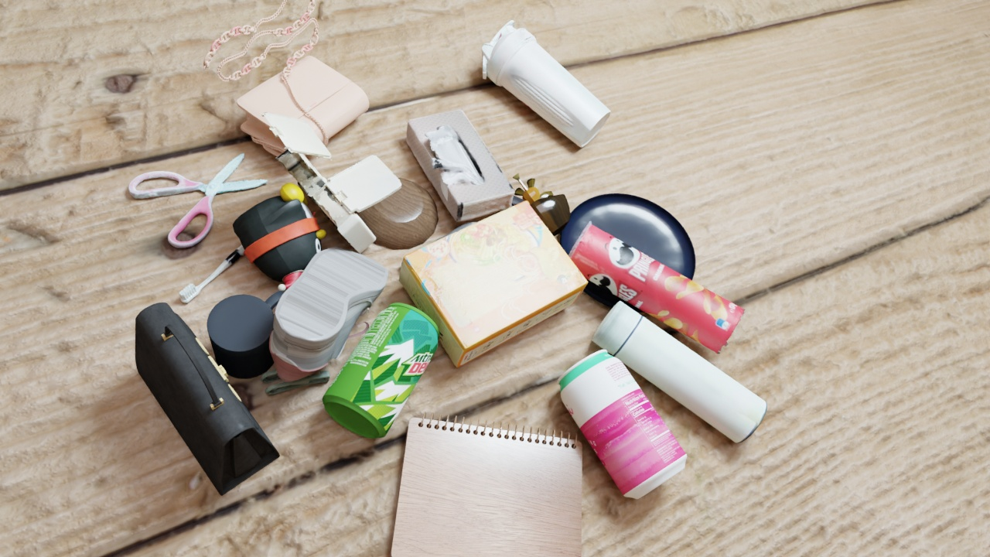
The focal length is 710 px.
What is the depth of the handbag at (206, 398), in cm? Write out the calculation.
Endpoints: (141, 311), (251, 475)
True size ≈ 20.0 cm
Apparent size = √((251 − 141)² + (475 − 311)²) = 197 px
Distance = focal length × true size ÷ apparent size = 710 × 20.0 ÷ 197 = 72.1 cm
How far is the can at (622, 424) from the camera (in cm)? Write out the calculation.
Endpoints: (579, 361), (661, 484)
True size ≈ 17.8 cm
Apparent size = √((661 − 579)² + (484 − 361)²) = 148 px
Distance = focal length × true size ÷ apparent size = 710 × 17.8 ÷ 148 = 85.4 cm
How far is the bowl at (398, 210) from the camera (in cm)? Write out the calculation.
Endpoints: (374, 242), (431, 196)
True size ≈ 10.1 cm
Apparent size = √((431 − 374)² + (242 − 196)²) = 73 px
Distance = focal length × true size ÷ apparent size = 710 × 10.1 ÷ 73 = 98.2 cm
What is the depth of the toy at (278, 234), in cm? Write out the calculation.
Endpoints: (247, 210), (299, 275)
True size ≈ 10.4 cm
Apparent size = √((299 − 247)² + (275 − 210)²) = 83 px
Distance = focal length × true size ÷ apparent size = 710 × 10.4 ÷ 83 = 89.0 cm
